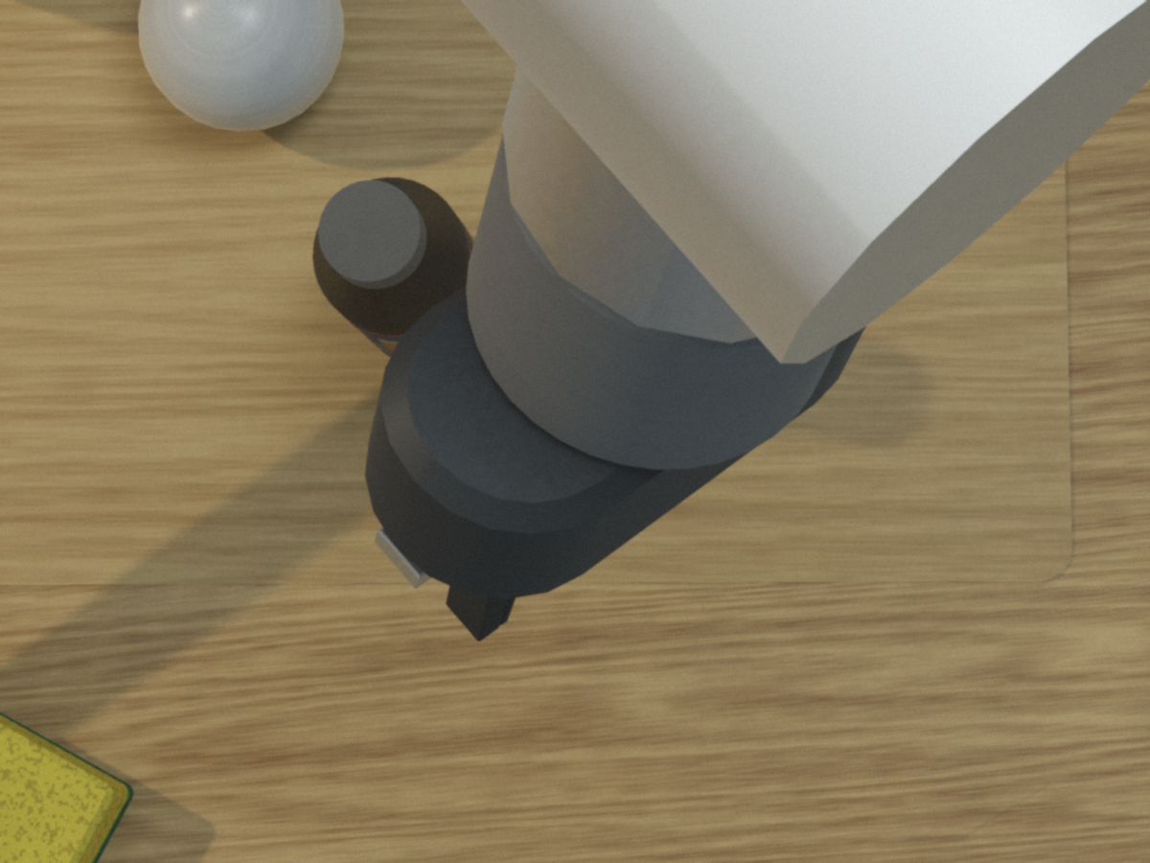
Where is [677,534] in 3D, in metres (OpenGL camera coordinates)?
(0.033, -0.034, -0.933)

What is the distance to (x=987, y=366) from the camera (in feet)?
3.051

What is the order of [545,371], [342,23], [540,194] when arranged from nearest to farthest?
1. [540,194]
2. [545,371]
3. [342,23]

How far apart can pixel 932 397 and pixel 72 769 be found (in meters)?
0.302

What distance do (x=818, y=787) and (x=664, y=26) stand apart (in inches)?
21.38

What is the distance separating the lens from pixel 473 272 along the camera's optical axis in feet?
1.758

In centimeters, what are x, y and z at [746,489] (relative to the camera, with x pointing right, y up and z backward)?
(5.6, -1.9, -93.3)

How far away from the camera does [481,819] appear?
92.9cm

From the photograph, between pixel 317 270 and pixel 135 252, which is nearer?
pixel 317 270

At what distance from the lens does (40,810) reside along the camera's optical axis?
91.4cm

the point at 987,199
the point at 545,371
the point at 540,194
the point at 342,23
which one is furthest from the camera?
the point at 342,23

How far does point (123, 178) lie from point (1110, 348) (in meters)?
0.333

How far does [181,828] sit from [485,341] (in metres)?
0.443

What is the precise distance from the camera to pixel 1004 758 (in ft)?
3.003

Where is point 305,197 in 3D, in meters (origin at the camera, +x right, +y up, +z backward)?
(-0.090, 0.078, -0.958)

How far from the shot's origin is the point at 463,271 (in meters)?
0.867

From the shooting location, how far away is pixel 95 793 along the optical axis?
0.913 m

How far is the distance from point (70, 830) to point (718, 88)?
0.564 m

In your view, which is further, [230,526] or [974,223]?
[230,526]

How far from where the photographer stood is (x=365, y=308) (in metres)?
0.858

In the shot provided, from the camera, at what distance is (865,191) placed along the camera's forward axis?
1.312 ft

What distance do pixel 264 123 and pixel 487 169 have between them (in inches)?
3.05

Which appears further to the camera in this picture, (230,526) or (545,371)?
(230,526)
